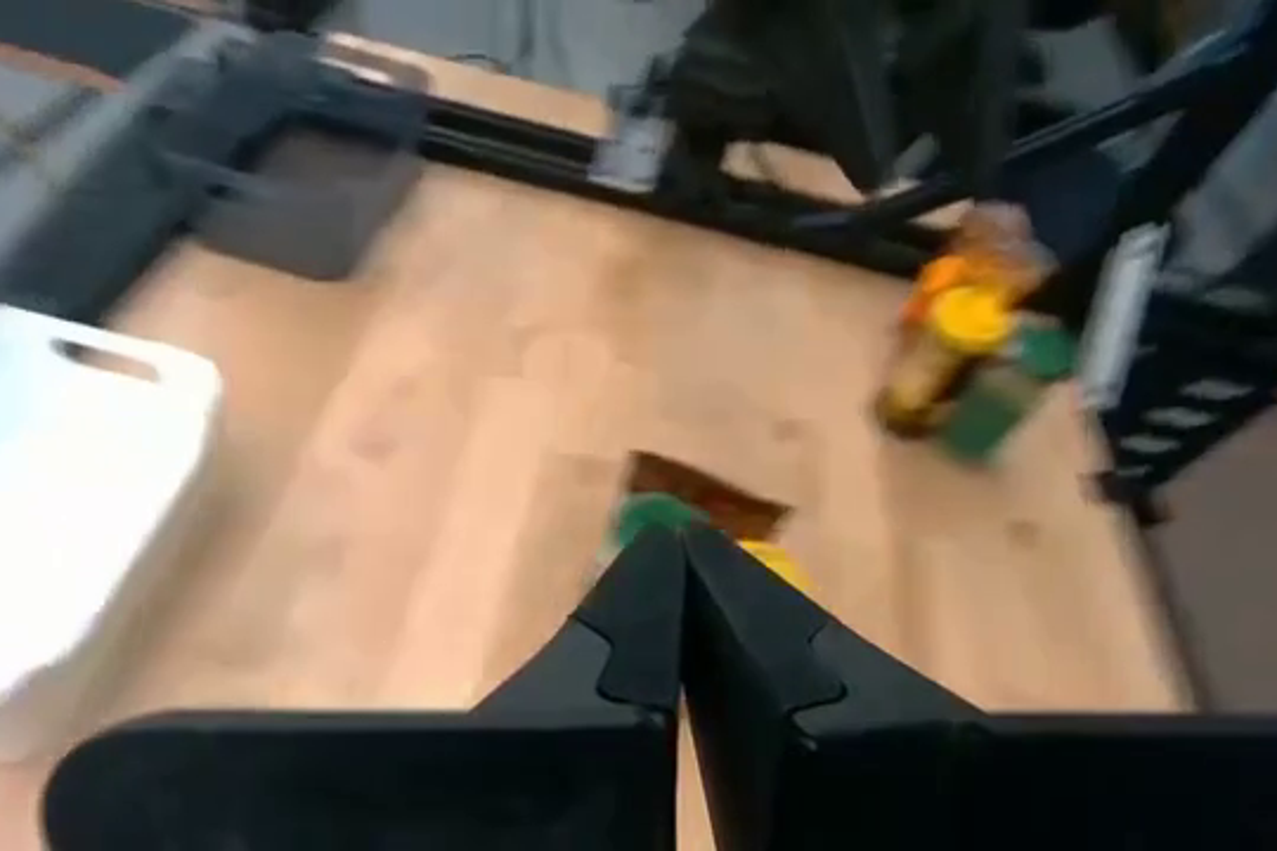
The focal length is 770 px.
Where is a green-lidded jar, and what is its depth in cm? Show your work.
Position in the image: (1003, 393)
Edges: (954, 453), (1060, 329)
Span in pixels = √((1060 - 954)² + (453 - 329)²) = 163 px
Real span ≈ 10.8 cm
Distance = focal length × real span / span in pixels = 770 × 10.8 / 163 = 51.0 cm
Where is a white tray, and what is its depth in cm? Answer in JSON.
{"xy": [24, 450], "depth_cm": 42.7}
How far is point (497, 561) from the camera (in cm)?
44.4
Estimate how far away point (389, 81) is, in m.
0.64
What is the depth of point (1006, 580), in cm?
50.4
